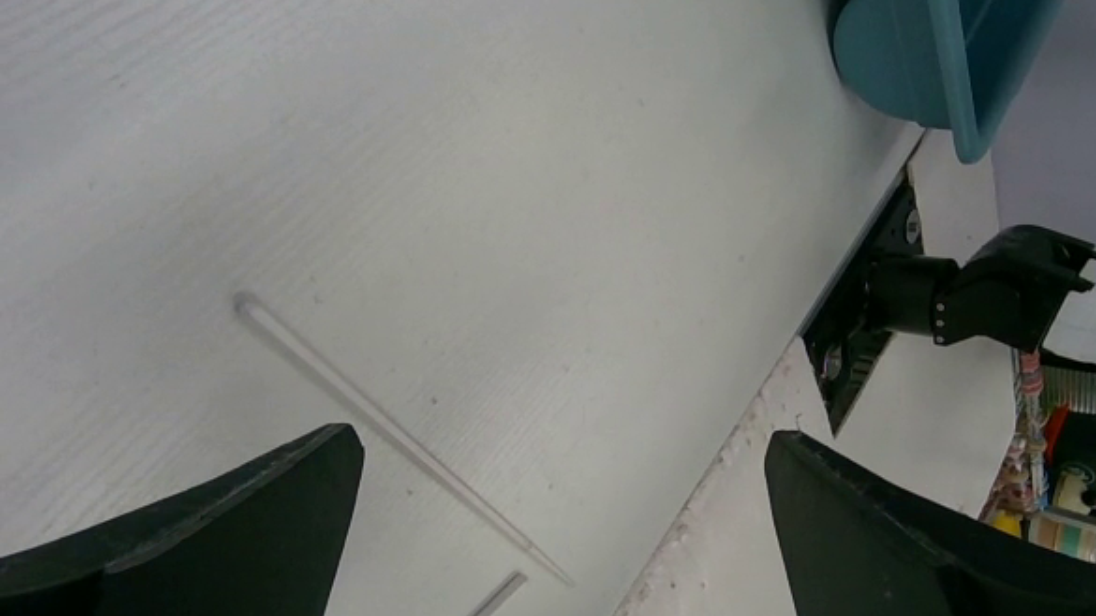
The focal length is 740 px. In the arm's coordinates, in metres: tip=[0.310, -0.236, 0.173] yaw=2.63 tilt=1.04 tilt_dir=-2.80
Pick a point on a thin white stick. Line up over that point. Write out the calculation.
Thin white stick: at (289, 343)
Where the gripper would land: (251, 355)
Offset right in the image ~ 0.013 m
Offset up in the image ~ 0.003 m
Image right, in the arm's axes = (cos(yaw), sin(yaw)) = (cos(2.63), sin(2.63)) = (-0.872, 0.490)
Image up, in the arm's axes = (-sin(yaw), cos(yaw)) = (-0.490, -0.872)
Move = offset right * image right + offset up * image up = 0.013 * (-0.872, 0.490) + 0.003 * (-0.490, -0.872) = (-0.013, 0.004) m
Target = tip + move = (0.310, -0.236) + (-0.013, 0.004) = (0.297, -0.232) m
Length of the move = sqrt((-0.013)**2 + 0.004**2) = 0.014 m
Lined up already (within 0.02 m)? 0.014 < 0.02, so yes
